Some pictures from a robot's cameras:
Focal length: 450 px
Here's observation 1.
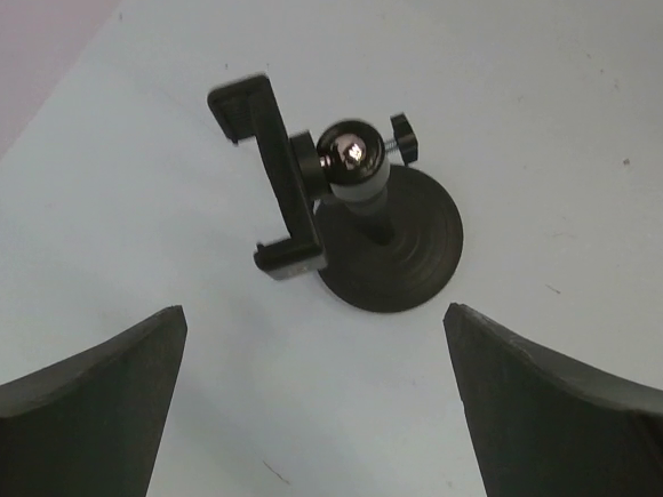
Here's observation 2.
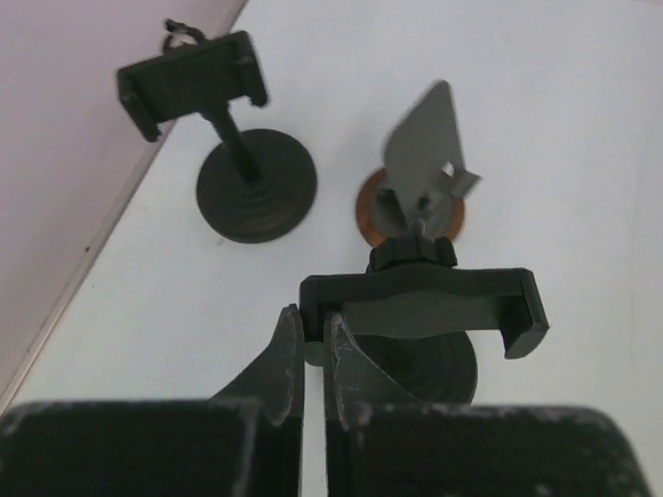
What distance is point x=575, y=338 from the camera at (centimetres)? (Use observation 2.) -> 34.4 centimeters
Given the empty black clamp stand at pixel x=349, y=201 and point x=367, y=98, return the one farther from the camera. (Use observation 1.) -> Point x=367, y=98
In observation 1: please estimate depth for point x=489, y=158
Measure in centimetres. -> 33.5 centimeters
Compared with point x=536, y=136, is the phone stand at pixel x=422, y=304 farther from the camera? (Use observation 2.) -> No
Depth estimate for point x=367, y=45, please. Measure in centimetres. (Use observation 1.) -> 36.9 centimeters
